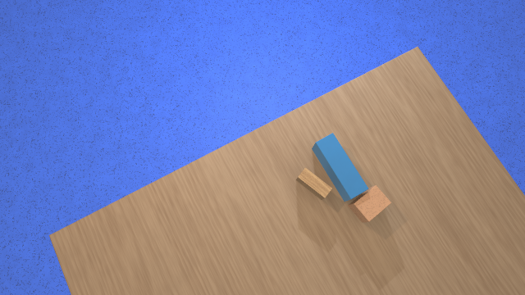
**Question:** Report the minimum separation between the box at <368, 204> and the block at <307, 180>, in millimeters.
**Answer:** 59

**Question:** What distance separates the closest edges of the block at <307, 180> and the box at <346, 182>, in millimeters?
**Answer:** 20

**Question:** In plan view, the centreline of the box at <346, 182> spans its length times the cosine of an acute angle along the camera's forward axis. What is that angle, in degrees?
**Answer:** 29

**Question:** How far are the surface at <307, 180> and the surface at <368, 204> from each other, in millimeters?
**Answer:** 151

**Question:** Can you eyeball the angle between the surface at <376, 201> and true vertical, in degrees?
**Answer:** 90

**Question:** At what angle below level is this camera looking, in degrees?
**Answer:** 76

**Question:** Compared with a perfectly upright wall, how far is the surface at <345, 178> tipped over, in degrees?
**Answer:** 90

